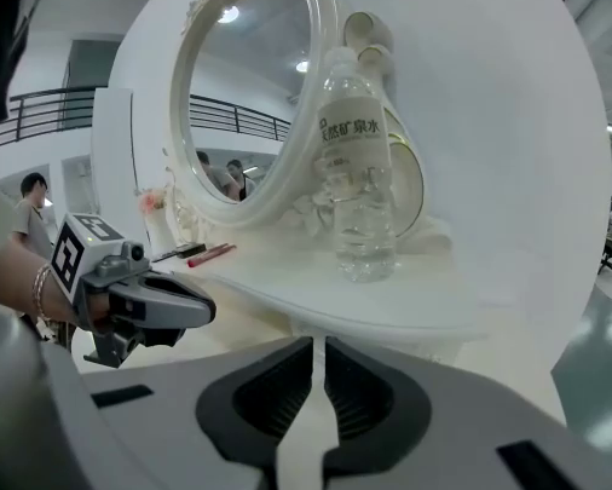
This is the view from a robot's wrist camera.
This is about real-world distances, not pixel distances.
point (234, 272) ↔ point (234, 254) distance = 12.2 cm
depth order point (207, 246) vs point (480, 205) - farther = point (207, 246)
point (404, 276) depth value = 16.8 cm
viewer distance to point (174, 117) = 40.5 cm
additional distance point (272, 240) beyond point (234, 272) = 8.5 cm
